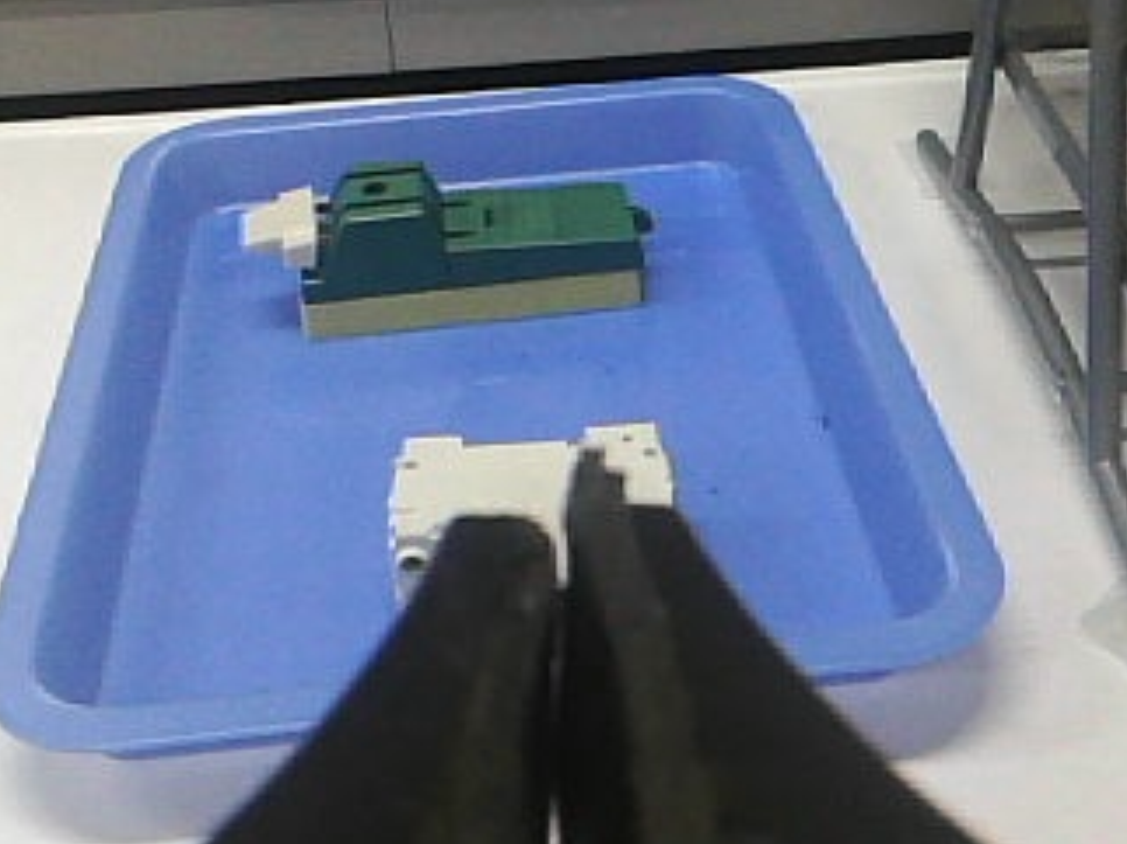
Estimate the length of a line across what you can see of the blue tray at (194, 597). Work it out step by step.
Physical size ≈ 25.4 cm
Edge pixels: (38, 453), (905, 358)
Size in the image = √((905 - 38)² + (453 - 358)²) = 872 px
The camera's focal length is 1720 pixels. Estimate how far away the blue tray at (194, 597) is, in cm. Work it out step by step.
Depth = focal length × physical size / size in the image = 1720 × 25.4 / 872 = 50.1 cm
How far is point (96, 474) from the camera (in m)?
0.501
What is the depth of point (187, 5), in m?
0.718
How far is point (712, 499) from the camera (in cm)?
50.5
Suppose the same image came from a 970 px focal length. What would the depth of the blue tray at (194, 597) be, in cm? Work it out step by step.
Depth = focal length × physical size / size in the image = 970 × 25.4 / 872 = 28.3 cm
